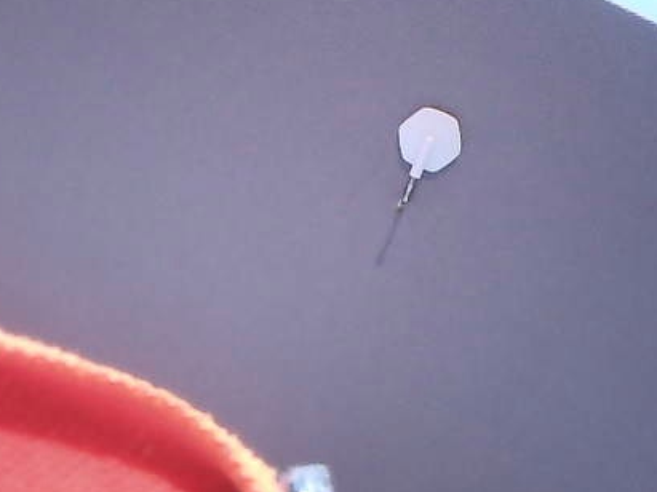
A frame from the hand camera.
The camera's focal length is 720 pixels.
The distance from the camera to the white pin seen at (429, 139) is 13.9 in.
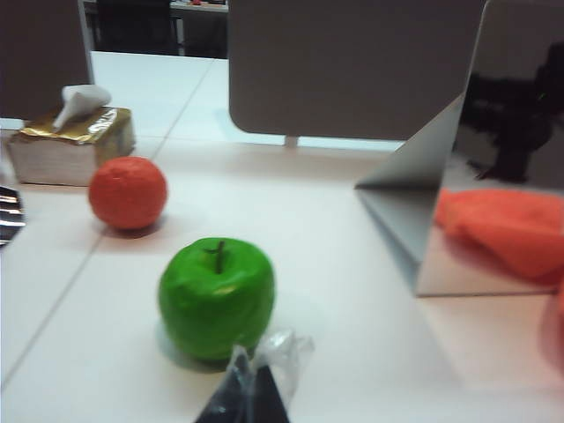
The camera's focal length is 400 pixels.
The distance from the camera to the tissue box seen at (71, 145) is 18.0 in.
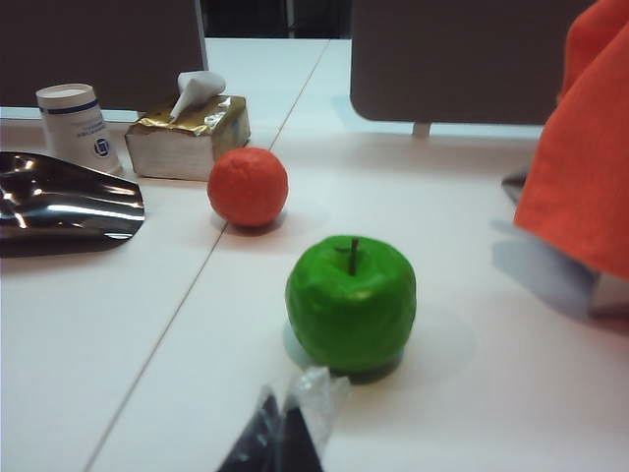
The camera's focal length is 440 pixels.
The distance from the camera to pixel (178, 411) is 10.1 in.
